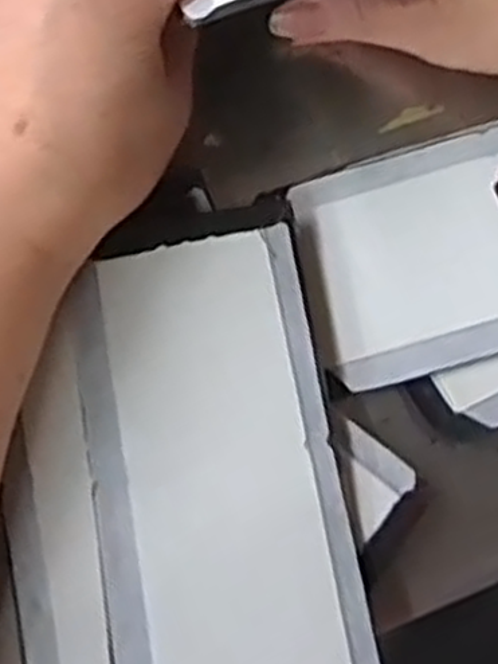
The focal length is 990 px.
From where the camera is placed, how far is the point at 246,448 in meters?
0.286

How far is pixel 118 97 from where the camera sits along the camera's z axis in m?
0.266

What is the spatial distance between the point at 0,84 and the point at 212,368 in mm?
100

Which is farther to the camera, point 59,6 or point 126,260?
point 126,260

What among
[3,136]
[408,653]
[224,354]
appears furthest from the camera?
[408,653]

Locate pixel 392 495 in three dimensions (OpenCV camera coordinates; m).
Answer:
(0.042, 0.046, 0.292)

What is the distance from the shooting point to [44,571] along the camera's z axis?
0.280m

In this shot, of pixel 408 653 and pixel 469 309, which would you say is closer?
pixel 469 309

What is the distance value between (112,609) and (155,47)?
155mm

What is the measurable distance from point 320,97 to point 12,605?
18.3 centimetres

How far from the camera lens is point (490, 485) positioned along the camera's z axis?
0.307 meters

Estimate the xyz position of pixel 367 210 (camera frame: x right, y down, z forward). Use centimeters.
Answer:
(3.8, -3.9, 31.6)

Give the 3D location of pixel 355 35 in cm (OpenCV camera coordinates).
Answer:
(3.6, -10.0, 32.2)

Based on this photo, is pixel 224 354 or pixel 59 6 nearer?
pixel 59 6

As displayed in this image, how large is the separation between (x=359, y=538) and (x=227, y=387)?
56mm

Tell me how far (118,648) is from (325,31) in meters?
0.201

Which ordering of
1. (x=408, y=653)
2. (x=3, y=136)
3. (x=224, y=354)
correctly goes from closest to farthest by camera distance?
1. (x=3, y=136)
2. (x=224, y=354)
3. (x=408, y=653)

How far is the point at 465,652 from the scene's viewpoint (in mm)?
457

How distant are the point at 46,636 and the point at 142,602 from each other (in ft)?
0.089

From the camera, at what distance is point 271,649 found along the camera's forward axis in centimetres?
27.7

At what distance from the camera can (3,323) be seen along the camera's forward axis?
0.253 metres

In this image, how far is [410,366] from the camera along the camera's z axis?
305 millimetres

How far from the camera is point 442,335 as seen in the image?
0.305 meters
